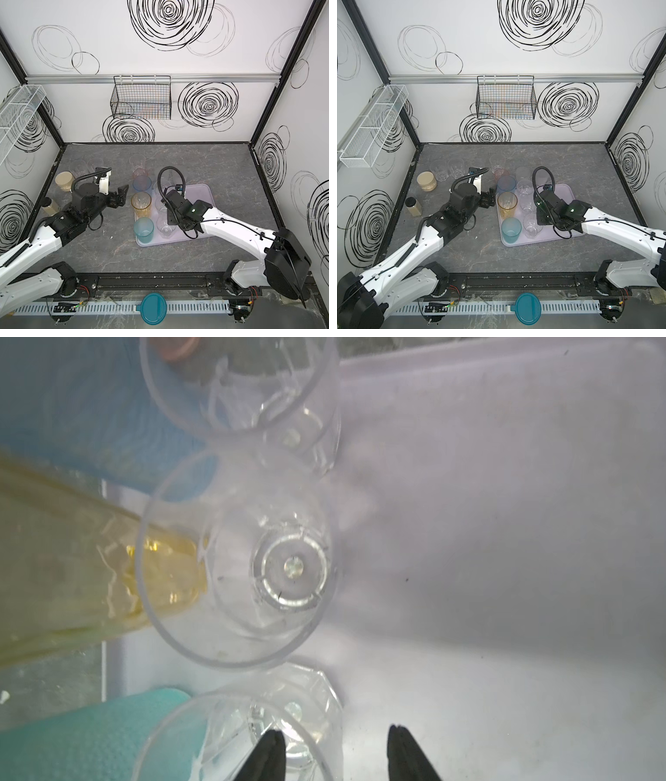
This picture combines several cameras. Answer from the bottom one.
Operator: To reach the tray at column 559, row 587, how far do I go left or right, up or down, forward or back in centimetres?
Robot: 13.8 to the right / 0.2 up / 9.1 forward
